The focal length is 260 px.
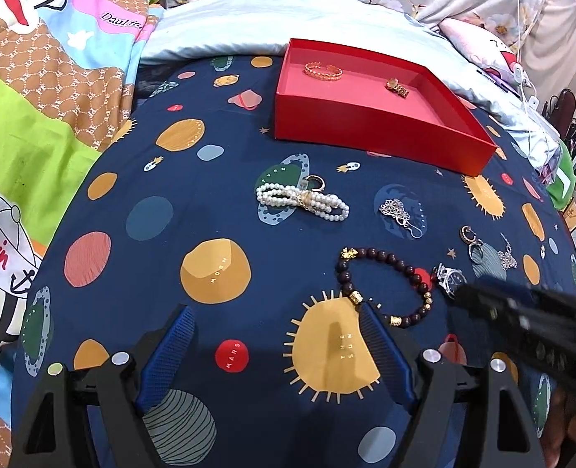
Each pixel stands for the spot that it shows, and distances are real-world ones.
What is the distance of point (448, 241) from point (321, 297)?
0.12 meters

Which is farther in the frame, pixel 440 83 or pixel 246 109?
pixel 440 83

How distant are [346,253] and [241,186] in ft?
0.32

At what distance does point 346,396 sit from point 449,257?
0.445ft

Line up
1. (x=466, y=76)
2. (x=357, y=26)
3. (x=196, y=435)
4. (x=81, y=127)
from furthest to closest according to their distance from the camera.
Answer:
1. (x=357, y=26)
2. (x=466, y=76)
3. (x=81, y=127)
4. (x=196, y=435)

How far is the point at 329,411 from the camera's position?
0.12 metres

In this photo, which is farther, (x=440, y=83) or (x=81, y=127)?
(x=440, y=83)

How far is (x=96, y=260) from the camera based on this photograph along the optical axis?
151mm

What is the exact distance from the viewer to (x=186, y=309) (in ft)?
0.35

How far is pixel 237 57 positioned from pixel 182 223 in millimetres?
341

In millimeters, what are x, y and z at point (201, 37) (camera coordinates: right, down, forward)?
(-151, -361, 343)

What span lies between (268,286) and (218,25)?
0.55 meters

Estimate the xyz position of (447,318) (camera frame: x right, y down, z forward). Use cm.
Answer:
(11.7, 6.1, 15.1)

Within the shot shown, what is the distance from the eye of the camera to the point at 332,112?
0.20 metres

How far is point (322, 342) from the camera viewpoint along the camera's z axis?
0.14 meters

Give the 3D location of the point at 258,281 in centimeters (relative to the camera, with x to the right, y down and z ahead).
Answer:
(-1.8, 3.0, 15.8)

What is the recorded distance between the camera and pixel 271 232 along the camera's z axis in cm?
17.8

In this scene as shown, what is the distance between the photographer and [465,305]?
142mm

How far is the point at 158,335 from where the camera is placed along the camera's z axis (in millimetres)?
82

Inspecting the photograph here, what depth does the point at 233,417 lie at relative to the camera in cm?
11.1

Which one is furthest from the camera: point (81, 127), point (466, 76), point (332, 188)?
point (466, 76)

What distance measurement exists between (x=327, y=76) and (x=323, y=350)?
0.35 meters

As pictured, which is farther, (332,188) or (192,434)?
(332,188)
